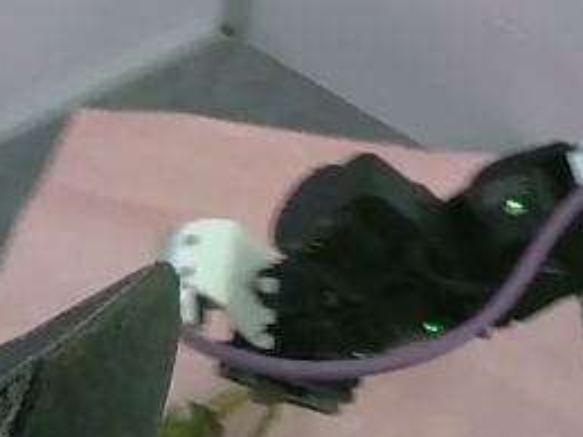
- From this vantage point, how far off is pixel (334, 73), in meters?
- 1.144 m
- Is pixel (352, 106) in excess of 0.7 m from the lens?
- yes
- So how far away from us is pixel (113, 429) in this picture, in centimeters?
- 12.1 cm
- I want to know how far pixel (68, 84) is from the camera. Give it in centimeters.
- 101.7 cm
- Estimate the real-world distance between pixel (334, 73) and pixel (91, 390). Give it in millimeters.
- 1056 mm
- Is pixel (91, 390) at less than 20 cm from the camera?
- yes
